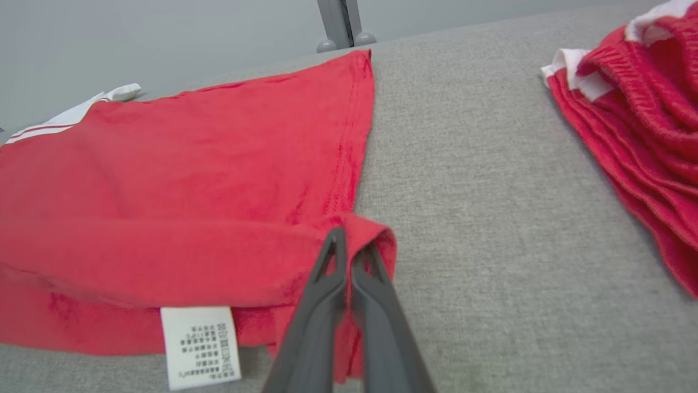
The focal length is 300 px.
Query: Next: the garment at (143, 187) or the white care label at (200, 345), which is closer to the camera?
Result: the white care label
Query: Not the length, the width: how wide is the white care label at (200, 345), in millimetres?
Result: approximately 25 millimetres
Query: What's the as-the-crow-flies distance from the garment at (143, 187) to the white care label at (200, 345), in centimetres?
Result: approximately 13.6 centimetres
